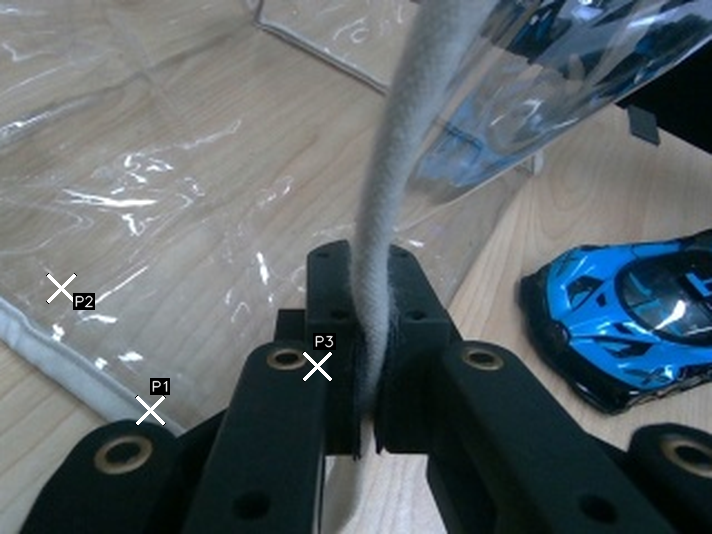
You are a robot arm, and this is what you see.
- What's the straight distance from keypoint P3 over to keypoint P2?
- ~0.134 m
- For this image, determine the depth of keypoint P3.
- 0.073 m, roughly.
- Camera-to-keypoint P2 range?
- Estimated at 0.162 m.
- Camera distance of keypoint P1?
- I'd estimate 0.147 m.
